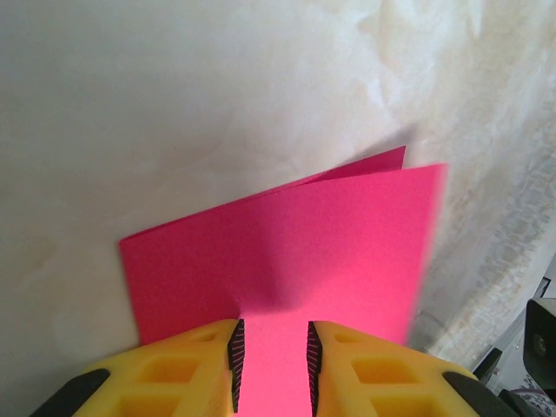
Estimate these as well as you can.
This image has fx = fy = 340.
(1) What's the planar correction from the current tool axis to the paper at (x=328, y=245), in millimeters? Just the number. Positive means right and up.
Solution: 16, 16
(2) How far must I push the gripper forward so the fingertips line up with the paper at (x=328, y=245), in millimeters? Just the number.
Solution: 21
